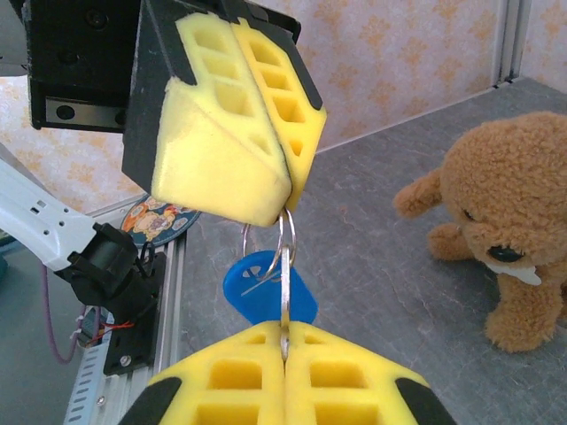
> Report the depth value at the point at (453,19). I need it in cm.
Approximately 64.2cm.
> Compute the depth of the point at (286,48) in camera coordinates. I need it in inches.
Looks like 4.8in.
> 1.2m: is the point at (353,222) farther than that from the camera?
No.
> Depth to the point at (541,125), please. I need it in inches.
Around 9.4in.
